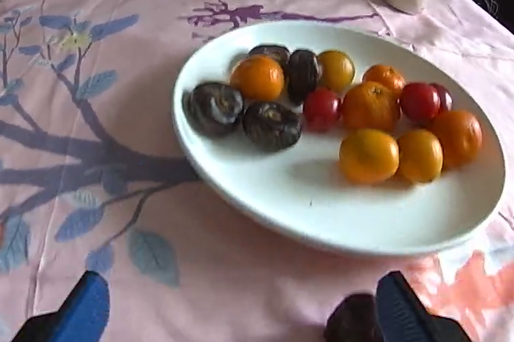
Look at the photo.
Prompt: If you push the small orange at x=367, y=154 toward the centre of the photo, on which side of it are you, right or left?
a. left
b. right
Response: b. right

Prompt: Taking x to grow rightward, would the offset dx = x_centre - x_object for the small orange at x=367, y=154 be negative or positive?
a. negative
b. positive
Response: a. negative

